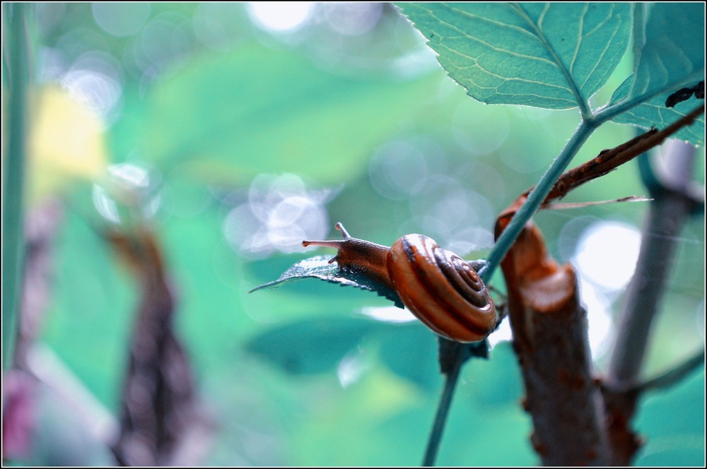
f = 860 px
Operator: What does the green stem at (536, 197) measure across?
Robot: Approx. 2 mm.
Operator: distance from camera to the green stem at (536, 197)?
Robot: Approx. 135 mm.
